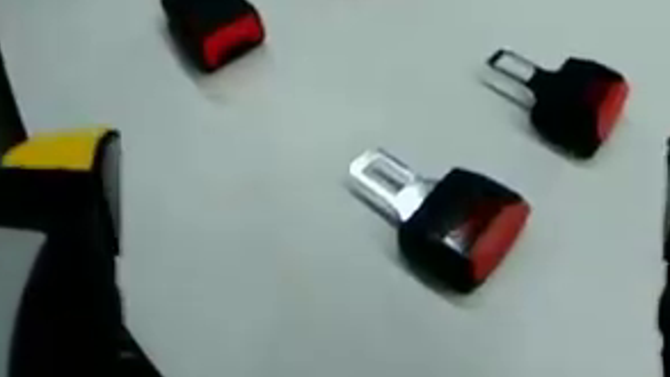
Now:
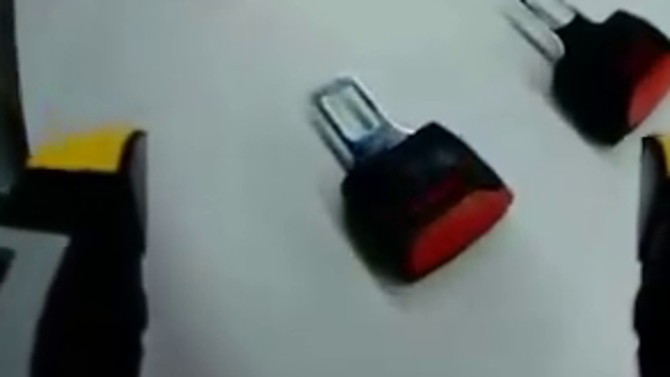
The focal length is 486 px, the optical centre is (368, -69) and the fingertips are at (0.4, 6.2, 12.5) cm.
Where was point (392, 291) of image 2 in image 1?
[456, 301]
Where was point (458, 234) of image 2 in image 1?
[499, 245]
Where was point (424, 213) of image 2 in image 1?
[470, 236]
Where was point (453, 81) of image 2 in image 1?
[455, 136]
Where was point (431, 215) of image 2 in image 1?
[475, 237]
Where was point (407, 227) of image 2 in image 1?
[461, 249]
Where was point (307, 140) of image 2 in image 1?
[352, 205]
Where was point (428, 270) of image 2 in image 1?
[484, 278]
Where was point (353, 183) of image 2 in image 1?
[410, 224]
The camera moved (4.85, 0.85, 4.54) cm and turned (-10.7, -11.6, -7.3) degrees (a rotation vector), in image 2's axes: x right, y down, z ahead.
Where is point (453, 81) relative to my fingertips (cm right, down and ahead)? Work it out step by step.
In image 1: (455, 136)
Lens distortion: significant, but it mostly cancels in the depth
With the camera's turn undone = (455, 136) rotated by (10.7, 11.6, 7.3) degrees = (531, 59)
Disparity in x = 531 - 453 = 78 px
Pixels from centre = 531 - 368 = 163 px
Depth = (focal length × move right - pixels from centre × move ahead) / disparity = (486 × 4.85 - 163 × 4.54) / 78 = (2357.1 - 740.02) / 78 = 1617.08 / 78 = 20.7 cm
Right of the camera ≈ 3.8 cm
Down from the camera ≈ 6.7 cm
Offset = (right, down, depth) - fingertips = (3.8, 6.7, 20.7) - (0.4, 6.2, 12.5) = (3.4, 0.5, 8.2) cm
Would closing now pinch that exact spot? no
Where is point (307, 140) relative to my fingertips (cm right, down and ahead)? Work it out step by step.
In image 1: (352, 205)
Lens distortion: significant, but it mostly cancels in the depth
With the camera's turn undone = (352, 205) rotated by (10.7, 11.6, 7.3) degrees = (422, 99)
Disparity in x = 422 - 307 = 115 px
Pixels from centre = 422 - 368 = 54 px
Depth = (focal length × move right - pixels from centre × move ahead) / disparity = (486 × 4.85 - 54 × 4.54) / 115 = (2357.1 - 245.16) / 115 = 2111.94 / 115 = 18.4 cm
Right of the camera ≈ -2.5 cm
Down from the camera ≈ 8.5 cm
Offset = (right, down, depth) - fingertips = (-2.5, 8.5, 18.4) - (0.4, 6.2, 12.5) = (-2.9, 2.3, 5.9) cm
Would closing now pinch that exact spot? no
